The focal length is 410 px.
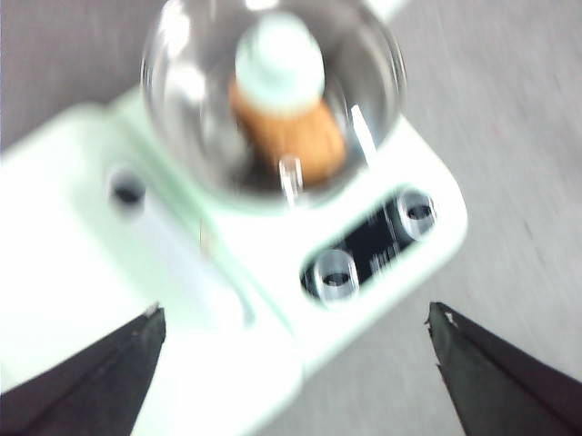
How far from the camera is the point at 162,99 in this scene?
0.247m

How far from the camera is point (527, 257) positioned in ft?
1.305

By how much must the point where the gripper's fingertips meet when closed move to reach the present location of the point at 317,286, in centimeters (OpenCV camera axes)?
(1.4, 2.2, 18.8)

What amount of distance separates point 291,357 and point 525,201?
0.280 metres

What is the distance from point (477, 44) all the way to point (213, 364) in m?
0.395

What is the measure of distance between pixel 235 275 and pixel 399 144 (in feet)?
0.559

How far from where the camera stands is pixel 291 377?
0.931 ft

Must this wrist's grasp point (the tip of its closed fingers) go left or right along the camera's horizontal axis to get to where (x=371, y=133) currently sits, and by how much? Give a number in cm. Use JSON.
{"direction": "right", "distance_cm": 4.6}

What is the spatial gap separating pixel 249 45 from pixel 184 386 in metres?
0.217

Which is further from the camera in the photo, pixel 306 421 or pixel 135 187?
pixel 306 421

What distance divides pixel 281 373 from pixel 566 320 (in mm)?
288

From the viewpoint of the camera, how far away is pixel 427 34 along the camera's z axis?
16.56 inches

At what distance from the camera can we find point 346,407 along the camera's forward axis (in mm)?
365

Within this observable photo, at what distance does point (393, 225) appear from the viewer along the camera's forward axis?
328 mm

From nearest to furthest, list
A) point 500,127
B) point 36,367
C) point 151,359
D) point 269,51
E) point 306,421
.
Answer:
point 151,359, point 269,51, point 36,367, point 306,421, point 500,127

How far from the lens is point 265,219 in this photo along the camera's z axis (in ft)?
1.066

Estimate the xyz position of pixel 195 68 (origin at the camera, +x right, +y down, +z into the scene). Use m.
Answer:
(-0.066, -0.096, 0.265)

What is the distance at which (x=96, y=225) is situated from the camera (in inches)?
11.13

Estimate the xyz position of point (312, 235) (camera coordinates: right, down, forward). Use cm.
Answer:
(1.1, 1.4, 32.6)

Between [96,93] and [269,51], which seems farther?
[96,93]

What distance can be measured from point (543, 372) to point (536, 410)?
0.010m

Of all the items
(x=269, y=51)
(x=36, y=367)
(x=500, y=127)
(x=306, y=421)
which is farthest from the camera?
(x=500, y=127)

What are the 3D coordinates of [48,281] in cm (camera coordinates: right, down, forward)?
(-16.5, 4.2, 27.6)

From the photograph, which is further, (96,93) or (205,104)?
(96,93)

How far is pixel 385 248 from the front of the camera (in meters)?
0.329

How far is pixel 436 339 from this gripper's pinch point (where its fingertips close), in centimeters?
3.9

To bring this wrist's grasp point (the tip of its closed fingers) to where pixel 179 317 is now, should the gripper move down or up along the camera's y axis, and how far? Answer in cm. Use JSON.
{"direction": "down", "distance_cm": 3.7}
